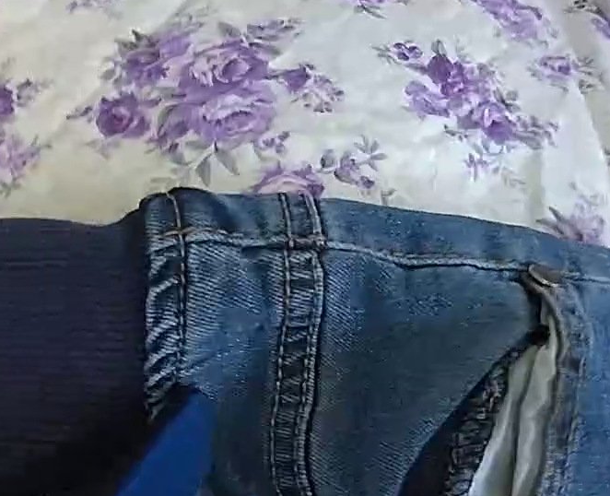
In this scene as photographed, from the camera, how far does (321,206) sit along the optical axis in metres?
0.108

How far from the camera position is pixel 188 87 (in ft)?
0.559

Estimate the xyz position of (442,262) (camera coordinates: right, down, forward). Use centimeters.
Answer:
(2.7, 0.3, 11.1)

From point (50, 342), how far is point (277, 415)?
41 mm

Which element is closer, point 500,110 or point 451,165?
point 451,165

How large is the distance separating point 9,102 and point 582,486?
18.9 cm

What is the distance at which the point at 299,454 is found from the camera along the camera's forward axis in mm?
97

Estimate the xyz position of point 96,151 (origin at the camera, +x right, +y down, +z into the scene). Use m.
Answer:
(-0.061, -0.026, 0.153)

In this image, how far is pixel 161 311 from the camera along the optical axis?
93 mm

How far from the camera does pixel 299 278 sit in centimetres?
10.1

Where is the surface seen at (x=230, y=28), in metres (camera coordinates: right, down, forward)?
(-0.029, -0.076, 0.190)

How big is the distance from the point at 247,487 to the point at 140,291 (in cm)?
3.9

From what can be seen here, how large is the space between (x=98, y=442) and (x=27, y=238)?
3.6 cm

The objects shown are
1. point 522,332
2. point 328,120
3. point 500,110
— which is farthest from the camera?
point 500,110

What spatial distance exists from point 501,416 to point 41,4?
0.680 feet

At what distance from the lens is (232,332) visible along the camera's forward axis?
97mm

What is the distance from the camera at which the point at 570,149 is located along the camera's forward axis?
0.635 feet

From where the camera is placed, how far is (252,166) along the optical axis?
154 millimetres

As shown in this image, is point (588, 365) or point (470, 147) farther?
point (470, 147)

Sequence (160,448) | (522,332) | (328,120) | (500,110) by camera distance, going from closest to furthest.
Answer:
(160,448) < (522,332) < (328,120) < (500,110)

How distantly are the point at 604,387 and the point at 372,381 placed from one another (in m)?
0.056

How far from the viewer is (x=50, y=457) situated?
3.32 inches

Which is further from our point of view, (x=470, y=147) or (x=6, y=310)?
(x=470, y=147)
